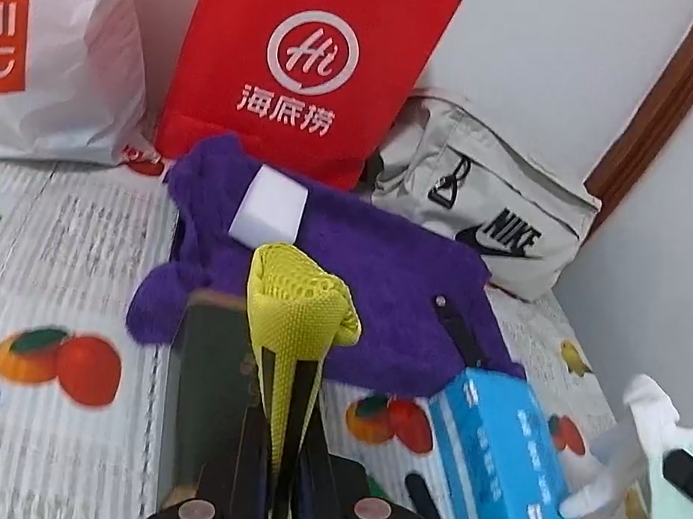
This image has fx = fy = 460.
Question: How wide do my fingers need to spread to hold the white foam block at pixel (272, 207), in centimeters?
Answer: 5.2

